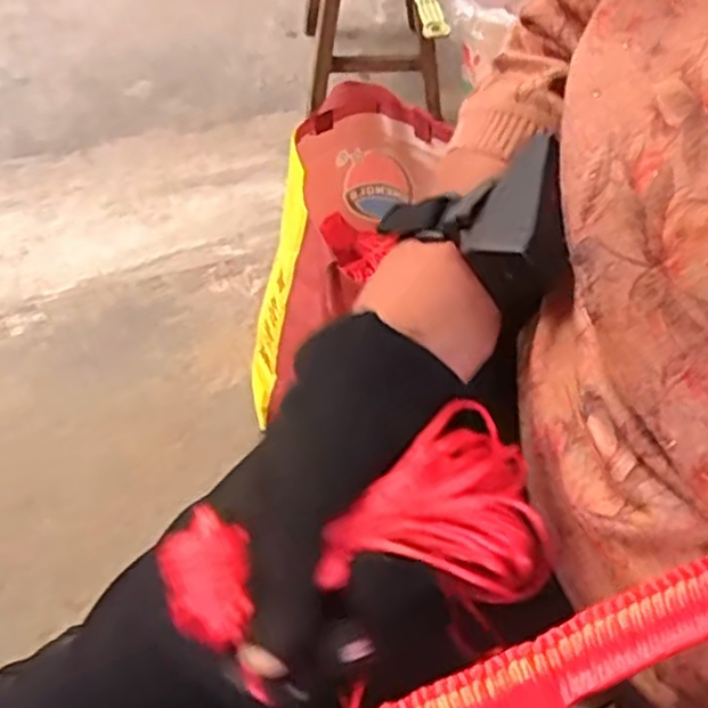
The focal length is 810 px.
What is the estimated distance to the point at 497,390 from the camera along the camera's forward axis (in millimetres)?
401

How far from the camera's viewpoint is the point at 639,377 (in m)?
0.247

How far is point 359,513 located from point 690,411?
0.389ft

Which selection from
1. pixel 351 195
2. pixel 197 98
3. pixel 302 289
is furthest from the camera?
pixel 197 98

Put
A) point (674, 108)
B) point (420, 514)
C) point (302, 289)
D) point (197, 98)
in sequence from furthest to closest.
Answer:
1. point (197, 98)
2. point (302, 289)
3. point (420, 514)
4. point (674, 108)

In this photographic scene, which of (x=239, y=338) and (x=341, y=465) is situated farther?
(x=239, y=338)

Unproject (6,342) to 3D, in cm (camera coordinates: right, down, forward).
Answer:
(-42.4, -1.6, 101.8)

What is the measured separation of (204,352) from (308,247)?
0.340 m

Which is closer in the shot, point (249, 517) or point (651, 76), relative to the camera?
point (651, 76)

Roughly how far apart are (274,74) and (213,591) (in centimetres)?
121.0

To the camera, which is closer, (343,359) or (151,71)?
(343,359)

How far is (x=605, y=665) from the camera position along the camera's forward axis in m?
0.263

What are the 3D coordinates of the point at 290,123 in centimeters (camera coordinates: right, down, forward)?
(-10.2, -36.7, 127.2)

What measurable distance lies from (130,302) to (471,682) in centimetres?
87.1

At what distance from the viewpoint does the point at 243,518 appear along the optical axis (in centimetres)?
29.6

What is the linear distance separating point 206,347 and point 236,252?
0.506 feet

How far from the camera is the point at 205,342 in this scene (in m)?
1.014

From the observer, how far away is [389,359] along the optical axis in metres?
0.313

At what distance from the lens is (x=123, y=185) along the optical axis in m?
1.192

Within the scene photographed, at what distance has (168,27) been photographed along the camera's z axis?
145.5 centimetres

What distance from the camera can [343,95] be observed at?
2.580 feet

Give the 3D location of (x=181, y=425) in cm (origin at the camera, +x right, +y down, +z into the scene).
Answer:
(-19.6, 8.1, 94.5)

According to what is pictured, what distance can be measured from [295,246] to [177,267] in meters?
0.390
